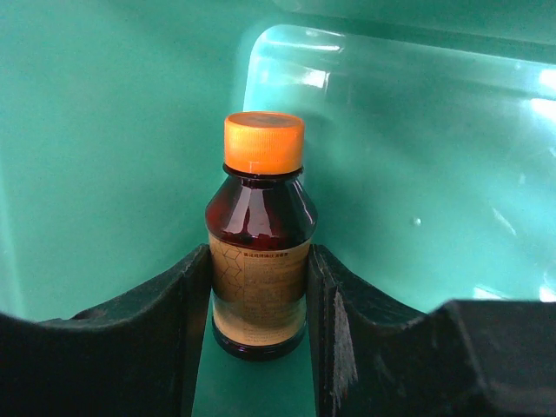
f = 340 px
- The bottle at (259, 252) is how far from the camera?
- 4.7 in
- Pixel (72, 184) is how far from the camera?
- 4.5 in
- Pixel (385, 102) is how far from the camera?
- 5.8 in
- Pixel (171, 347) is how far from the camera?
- 3.3 in
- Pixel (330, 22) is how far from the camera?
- 5.7 in
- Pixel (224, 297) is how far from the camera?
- 5.2 in
